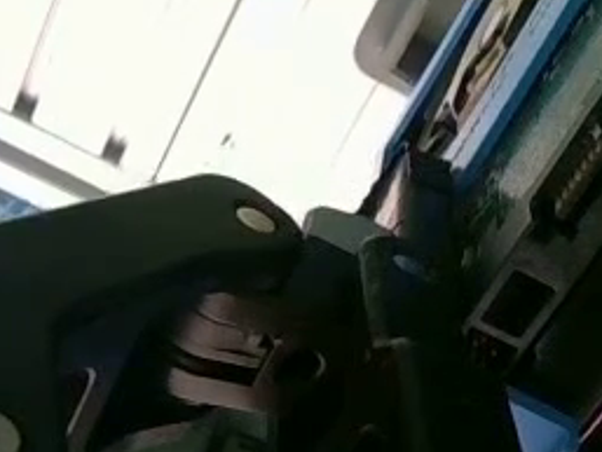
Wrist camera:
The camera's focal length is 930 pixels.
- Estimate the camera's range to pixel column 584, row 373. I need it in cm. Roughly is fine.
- approximately 12 centimeters
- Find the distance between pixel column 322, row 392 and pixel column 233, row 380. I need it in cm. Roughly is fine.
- approximately 1 centimeter
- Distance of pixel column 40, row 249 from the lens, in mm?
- approximately 96 millimeters
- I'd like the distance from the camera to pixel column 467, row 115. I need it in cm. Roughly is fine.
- approximately 17 centimeters
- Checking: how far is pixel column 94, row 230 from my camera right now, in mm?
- approximately 103 millimeters
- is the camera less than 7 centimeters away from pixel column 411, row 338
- no
